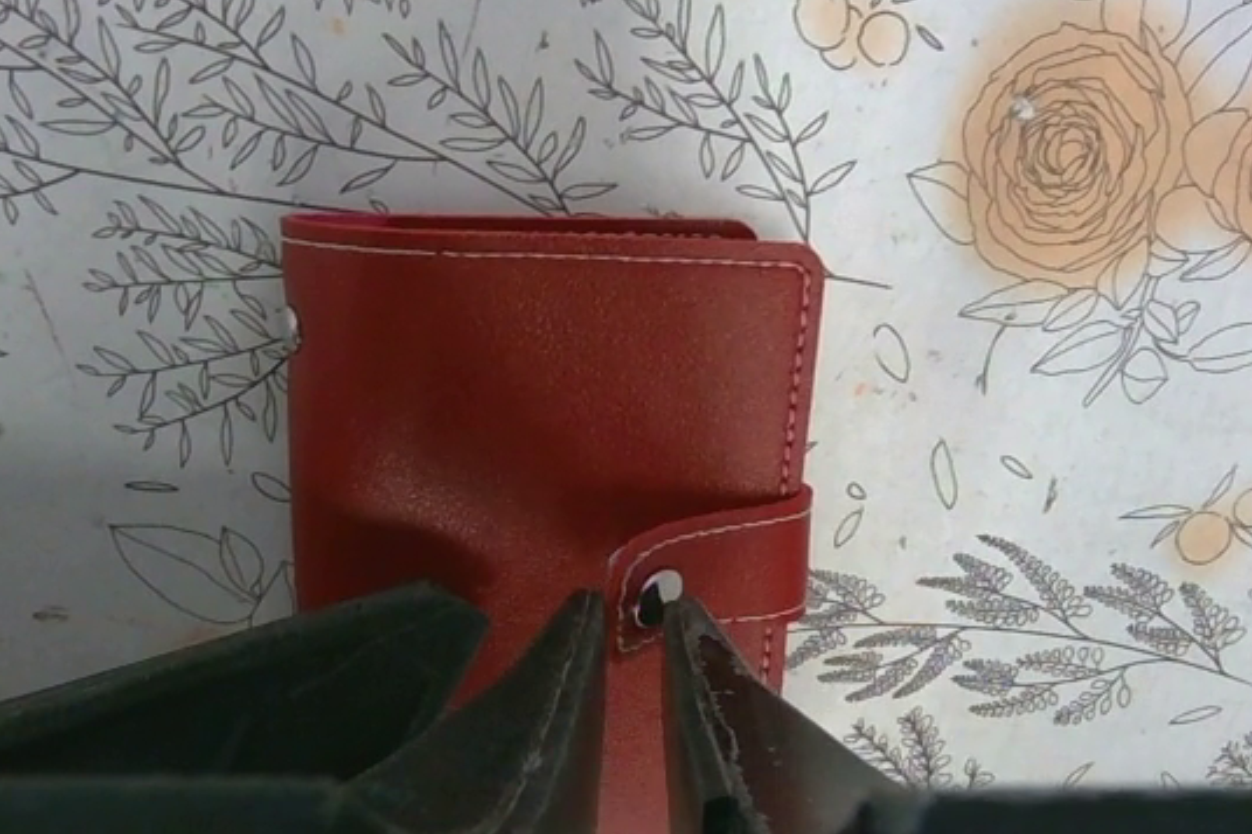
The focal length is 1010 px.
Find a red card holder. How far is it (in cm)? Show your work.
Pixel: (557, 365)
Edges: (294, 532), (806, 541)
Size in pixels = sqrt((806 - 294)**2 + (541 - 532)**2) = 512 px
Real size ~ 7.9 cm
Distance from the camera = focal length * real size / size in pixels = 1010 * 7.9 / 512 = 15.6 cm
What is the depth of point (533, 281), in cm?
14.0
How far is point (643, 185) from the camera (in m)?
0.16
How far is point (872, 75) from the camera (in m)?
0.16
